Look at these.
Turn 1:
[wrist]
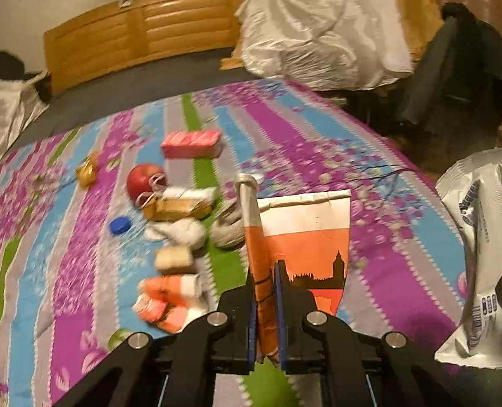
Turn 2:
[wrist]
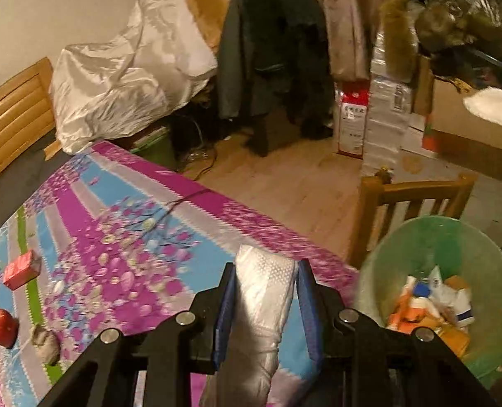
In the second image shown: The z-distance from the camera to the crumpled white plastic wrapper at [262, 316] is 98 mm.
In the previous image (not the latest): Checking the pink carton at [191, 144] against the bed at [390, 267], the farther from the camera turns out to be the pink carton.
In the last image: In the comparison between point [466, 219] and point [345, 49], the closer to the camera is point [466, 219].
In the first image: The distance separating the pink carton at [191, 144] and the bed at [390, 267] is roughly 443 mm.
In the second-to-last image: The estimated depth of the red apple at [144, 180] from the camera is 406 mm.
